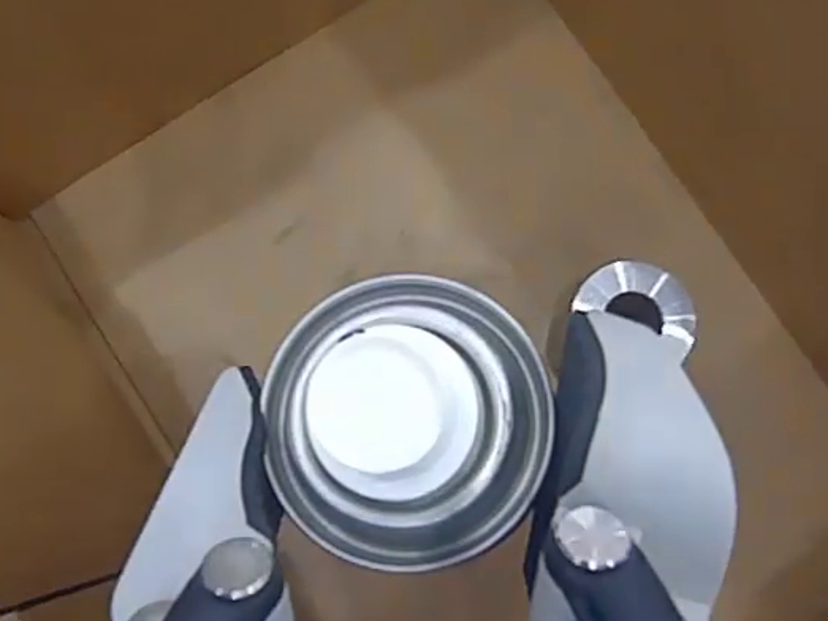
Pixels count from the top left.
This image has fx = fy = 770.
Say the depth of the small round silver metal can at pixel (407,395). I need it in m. 0.093
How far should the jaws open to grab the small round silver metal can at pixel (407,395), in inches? 1.5
